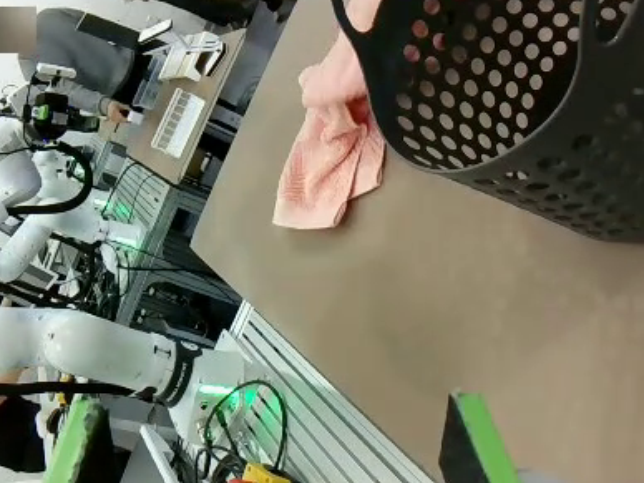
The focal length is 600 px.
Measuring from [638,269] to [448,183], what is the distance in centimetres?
26.0

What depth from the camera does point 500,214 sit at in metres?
0.565

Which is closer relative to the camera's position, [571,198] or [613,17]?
[571,198]

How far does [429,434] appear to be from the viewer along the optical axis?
1.767 ft

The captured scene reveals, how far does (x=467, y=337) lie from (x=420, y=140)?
208 mm

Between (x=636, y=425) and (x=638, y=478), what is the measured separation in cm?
3.9

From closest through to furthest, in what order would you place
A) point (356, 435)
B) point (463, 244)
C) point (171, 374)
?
point (463, 244) → point (356, 435) → point (171, 374)

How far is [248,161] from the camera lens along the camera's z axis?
1.128m

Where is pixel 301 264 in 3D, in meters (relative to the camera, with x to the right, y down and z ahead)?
(-0.029, 0.032, 0.836)

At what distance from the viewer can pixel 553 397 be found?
17.54 inches

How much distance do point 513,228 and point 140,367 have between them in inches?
28.52

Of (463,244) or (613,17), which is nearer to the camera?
(613,17)

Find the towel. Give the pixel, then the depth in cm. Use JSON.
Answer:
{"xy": [332, 151], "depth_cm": 87.0}

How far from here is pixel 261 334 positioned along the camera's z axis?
1153mm

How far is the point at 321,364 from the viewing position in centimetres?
71.7

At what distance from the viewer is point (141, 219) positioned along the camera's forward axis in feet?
6.763

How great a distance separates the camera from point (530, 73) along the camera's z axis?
1.644 ft

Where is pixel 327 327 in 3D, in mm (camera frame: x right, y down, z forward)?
(8, 106, 730)
